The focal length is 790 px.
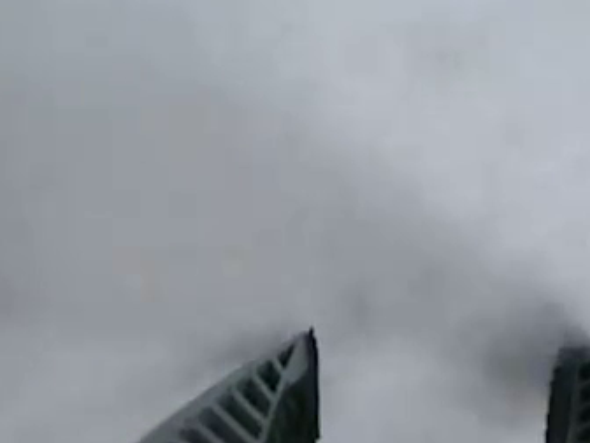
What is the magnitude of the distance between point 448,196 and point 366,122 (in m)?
0.017

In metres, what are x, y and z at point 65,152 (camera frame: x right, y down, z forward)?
(-0.034, -0.010, 0.121)

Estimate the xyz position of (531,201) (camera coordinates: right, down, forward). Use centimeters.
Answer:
(3.6, -0.3, 11.8)

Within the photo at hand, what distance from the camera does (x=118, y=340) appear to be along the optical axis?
131 mm

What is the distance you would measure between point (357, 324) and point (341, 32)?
0.046 meters

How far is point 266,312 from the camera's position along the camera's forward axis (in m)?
0.128

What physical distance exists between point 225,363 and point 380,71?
5.4cm

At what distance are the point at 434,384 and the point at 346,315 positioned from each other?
19 millimetres

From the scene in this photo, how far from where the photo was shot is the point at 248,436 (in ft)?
0.347

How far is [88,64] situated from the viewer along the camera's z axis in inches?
4.54

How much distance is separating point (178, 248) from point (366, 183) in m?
0.031

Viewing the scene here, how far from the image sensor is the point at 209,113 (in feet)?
0.382

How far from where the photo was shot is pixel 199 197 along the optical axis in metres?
0.122

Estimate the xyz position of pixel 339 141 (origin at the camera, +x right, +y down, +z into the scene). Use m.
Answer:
(0.007, -0.012, 0.117)

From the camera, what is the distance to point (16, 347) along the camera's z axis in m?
0.132

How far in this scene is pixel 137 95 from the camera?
0.383 ft

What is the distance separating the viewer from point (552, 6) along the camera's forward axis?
0.355 feet
